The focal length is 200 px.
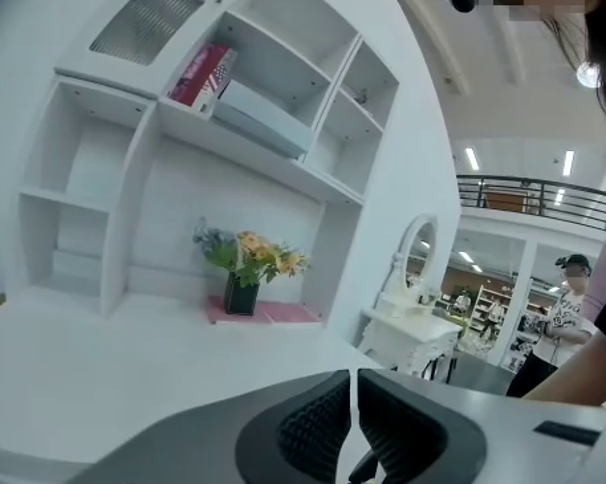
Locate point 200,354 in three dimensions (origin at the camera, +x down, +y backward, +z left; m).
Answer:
(0.234, -0.388, 0.234)

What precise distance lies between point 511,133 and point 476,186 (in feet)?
5.908

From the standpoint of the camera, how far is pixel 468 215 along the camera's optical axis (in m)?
3.360

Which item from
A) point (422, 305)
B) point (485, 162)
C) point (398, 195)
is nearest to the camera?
point (398, 195)

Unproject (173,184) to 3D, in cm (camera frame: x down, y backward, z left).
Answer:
(-18.9, -61.9, 41.9)

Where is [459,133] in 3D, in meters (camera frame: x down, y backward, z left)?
(-2.947, -3.867, -3.704)

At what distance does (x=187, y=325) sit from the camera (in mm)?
489

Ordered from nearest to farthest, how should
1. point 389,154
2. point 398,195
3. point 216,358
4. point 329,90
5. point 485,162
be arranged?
point 216,358 < point 329,90 < point 389,154 < point 398,195 < point 485,162

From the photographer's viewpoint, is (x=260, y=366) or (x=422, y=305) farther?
(x=422, y=305)

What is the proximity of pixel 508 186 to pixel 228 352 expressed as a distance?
17.862 ft

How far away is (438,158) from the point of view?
4.794 ft

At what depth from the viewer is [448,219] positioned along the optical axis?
179.0 cm

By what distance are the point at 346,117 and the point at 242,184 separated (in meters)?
0.474

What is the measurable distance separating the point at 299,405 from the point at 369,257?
3.821 feet

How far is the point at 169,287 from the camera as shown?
63.4 centimetres

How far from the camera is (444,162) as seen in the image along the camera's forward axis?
1.546 metres

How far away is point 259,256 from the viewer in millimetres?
544

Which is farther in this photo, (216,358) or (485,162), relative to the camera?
(485,162)

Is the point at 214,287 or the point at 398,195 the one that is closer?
the point at 214,287

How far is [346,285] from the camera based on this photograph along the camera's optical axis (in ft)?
3.555

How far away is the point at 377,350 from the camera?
104.6 cm

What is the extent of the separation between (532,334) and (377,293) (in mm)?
3852

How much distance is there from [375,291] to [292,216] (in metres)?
0.808
